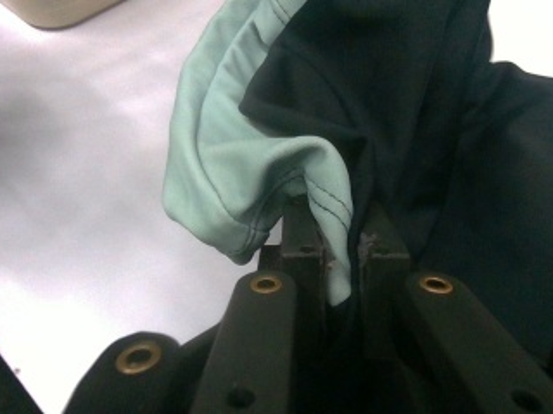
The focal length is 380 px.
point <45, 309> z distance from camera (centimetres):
17.4
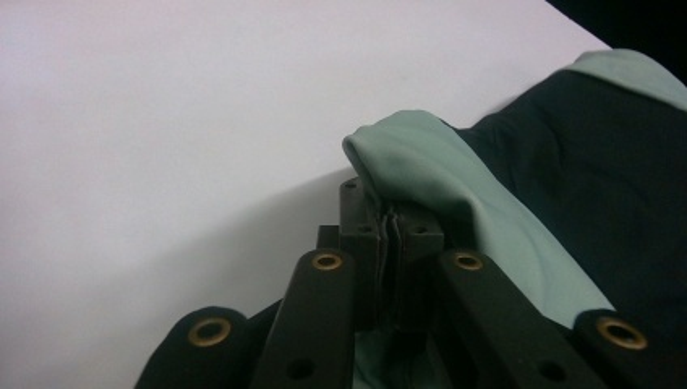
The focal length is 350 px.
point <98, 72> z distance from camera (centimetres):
20.3
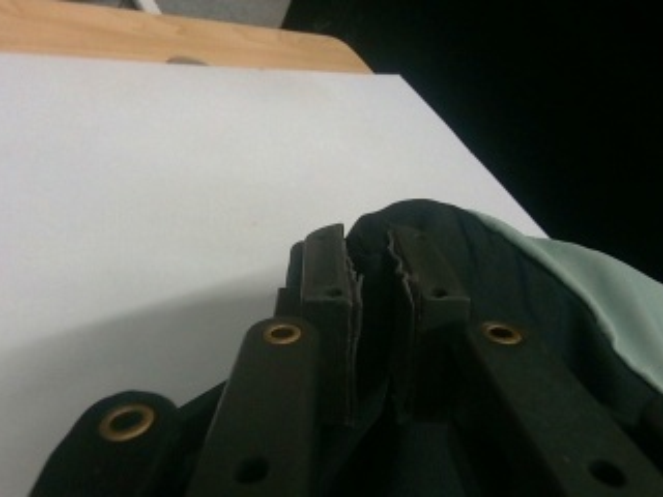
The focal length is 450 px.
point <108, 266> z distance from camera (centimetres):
20.4
